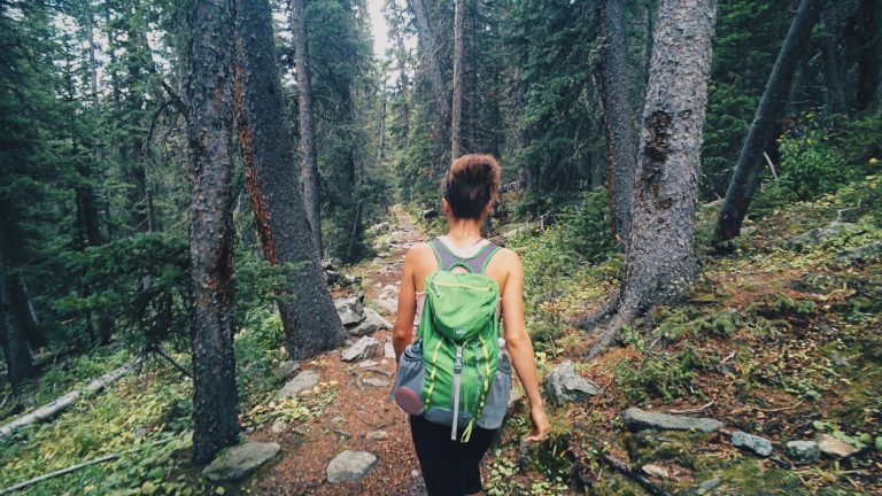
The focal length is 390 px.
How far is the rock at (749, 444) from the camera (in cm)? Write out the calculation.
Opposite edges: (729, 435), (773, 451)
True size ≈ 34.4 cm
Size in the image = √((773 − 729)² + (451 − 435)²) = 47 px
Depth = focal length × true size ÷ size in the image = 390 × 34.4 ÷ 47 = 285.4 cm
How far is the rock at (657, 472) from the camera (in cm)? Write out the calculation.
Opposite edges: (640, 467), (670, 476)
True size ≈ 23.3 cm
Size in the image = √((670 − 640)² + (476 − 467)²) = 31 px
Depth = focal length × true size ÷ size in the image = 390 × 23.3 ÷ 31 = 293.1 cm
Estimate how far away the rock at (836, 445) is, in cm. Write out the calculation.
Opposite edges: (816, 436), (856, 452)
True size ≈ 28.7 cm
Size in the image = √((856 − 816)² + (452 − 436)²) = 43 px
Depth = focal length × true size ÷ size in the image = 390 × 28.7 ÷ 43 = 260.3 cm
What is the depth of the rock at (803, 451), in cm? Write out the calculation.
Opposite edges: (786, 449), (820, 451)
True size ≈ 23.6 cm
Size in the image = √((820 − 786)² + (451 − 449)²) = 34 px
Depth = focal length × true size ÷ size in the image = 390 × 23.6 ÷ 34 = 270.7 cm
